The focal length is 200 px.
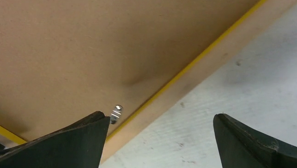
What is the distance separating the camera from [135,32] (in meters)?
0.151

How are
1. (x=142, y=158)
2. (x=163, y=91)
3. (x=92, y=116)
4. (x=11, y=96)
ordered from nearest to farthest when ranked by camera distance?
1. (x=92, y=116)
2. (x=163, y=91)
3. (x=11, y=96)
4. (x=142, y=158)

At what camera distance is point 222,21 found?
136 mm

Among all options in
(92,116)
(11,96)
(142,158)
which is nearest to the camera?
(92,116)

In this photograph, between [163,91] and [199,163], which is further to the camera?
[199,163]

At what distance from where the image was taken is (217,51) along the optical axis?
5.41 inches

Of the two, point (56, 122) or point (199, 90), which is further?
point (56, 122)

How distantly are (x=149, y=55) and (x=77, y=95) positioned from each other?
0.079 meters

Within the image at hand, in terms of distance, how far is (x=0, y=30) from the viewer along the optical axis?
0.553 feet

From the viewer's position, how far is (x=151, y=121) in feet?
0.580

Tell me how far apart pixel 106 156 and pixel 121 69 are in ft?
0.329

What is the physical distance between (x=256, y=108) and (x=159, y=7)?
0.123 m

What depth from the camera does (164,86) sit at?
0.547ft

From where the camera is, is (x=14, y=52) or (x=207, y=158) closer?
(x=14, y=52)

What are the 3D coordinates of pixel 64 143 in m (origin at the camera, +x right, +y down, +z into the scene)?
(-0.036, 0.026, 0.088)

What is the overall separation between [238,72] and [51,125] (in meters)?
0.188

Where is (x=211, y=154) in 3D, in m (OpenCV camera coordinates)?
(0.069, 0.077, 0.210)

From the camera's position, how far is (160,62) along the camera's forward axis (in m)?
0.158

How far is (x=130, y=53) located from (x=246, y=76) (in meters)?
0.097

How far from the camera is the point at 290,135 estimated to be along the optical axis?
0.182 m

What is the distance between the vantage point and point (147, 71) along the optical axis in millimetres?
164

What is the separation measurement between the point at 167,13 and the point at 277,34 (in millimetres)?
84

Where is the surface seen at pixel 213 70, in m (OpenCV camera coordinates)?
(0.047, -0.010, 0.144)
